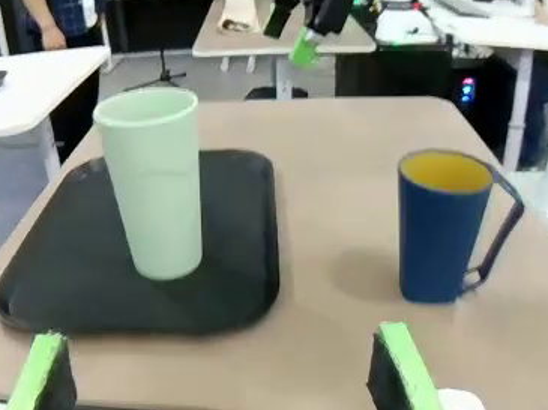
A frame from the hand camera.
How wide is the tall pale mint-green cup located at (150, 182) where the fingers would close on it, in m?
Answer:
0.076 m
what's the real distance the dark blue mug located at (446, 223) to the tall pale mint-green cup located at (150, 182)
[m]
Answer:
0.238 m
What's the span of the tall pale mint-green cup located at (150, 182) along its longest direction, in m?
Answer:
0.175 m
